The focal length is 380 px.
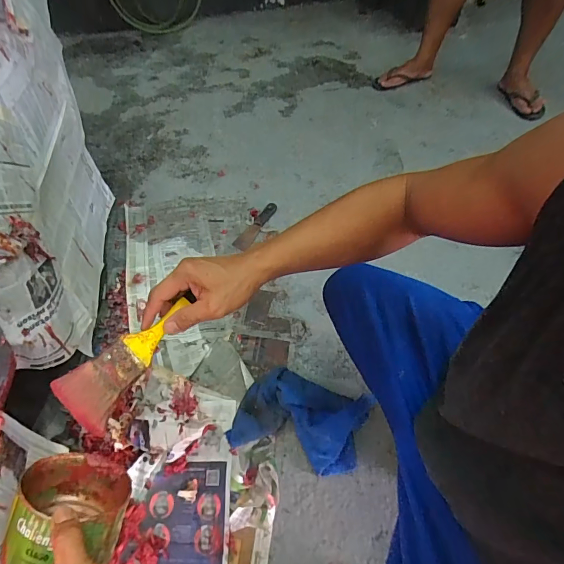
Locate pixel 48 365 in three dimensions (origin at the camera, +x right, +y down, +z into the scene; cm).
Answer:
(-44.7, 15.9, 70.3)

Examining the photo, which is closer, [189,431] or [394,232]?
[394,232]

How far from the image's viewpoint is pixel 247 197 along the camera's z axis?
1.26m

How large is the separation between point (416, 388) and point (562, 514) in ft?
1.16

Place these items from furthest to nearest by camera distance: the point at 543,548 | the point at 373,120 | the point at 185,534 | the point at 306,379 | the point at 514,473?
1. the point at 373,120
2. the point at 306,379
3. the point at 185,534
4. the point at 514,473
5. the point at 543,548

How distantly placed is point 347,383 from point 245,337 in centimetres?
25.8

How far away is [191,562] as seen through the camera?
683mm

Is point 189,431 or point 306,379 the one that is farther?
point 306,379

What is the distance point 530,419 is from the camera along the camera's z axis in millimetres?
258

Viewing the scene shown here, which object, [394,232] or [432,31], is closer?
[394,232]

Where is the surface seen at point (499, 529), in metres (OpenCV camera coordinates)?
(0.141, 0.163, 0.272)

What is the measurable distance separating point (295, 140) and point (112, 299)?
2.875ft

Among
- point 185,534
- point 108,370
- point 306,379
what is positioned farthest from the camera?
point 306,379

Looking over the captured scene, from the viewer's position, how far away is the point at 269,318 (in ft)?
3.21

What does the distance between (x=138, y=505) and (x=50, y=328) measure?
14.73 inches

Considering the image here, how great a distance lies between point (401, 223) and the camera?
0.44 m

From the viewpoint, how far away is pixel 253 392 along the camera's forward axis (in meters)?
0.80

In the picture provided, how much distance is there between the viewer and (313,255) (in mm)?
447

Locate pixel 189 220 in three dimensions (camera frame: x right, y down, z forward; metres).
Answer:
(-0.298, -0.196, 1.187)

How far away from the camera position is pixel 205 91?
1764mm

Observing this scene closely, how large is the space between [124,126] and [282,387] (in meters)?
1.35

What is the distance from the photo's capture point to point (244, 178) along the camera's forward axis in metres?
1.32

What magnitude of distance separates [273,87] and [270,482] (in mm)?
1682
